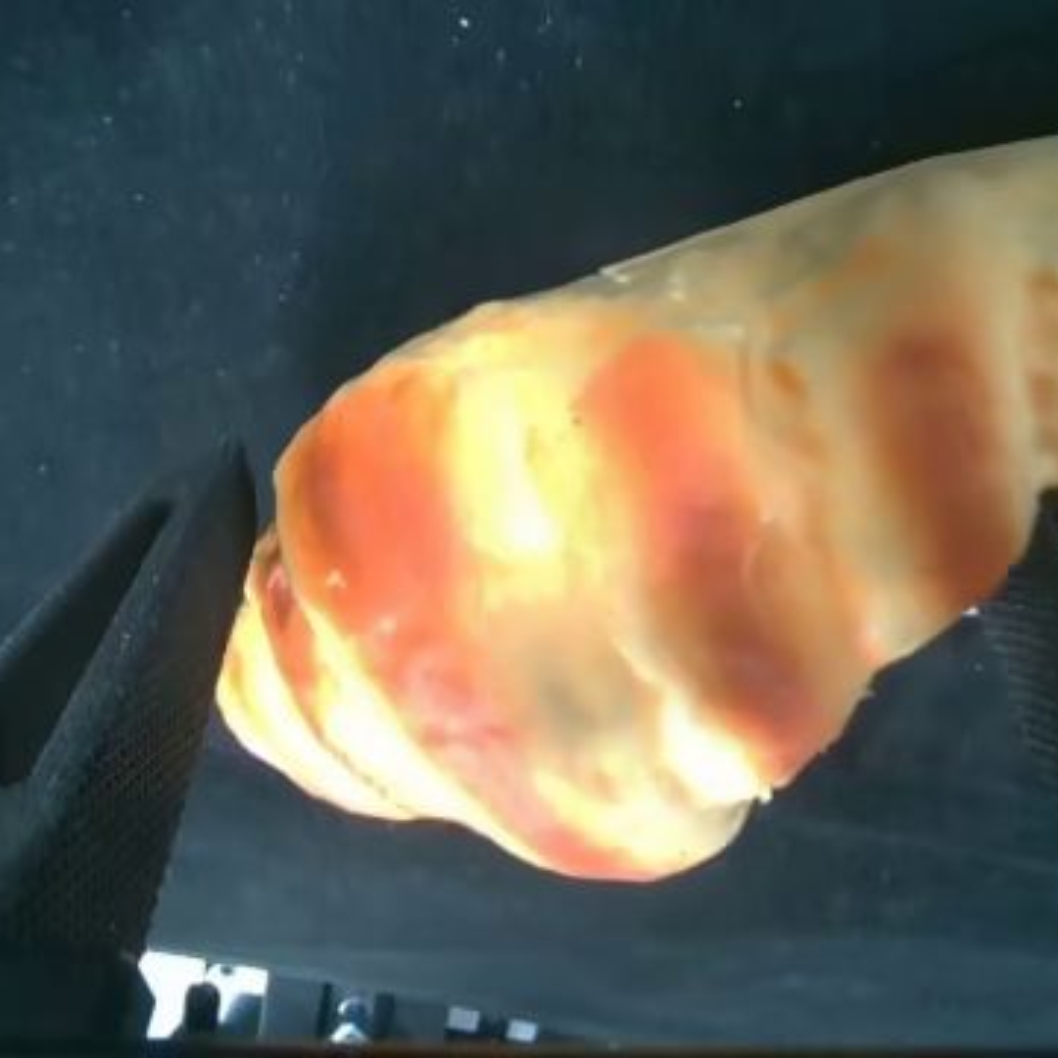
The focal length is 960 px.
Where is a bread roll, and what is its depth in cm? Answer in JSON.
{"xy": [777, 504], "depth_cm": 8.7}
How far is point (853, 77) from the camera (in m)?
0.094
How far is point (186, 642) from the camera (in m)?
0.099
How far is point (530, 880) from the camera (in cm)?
21.6
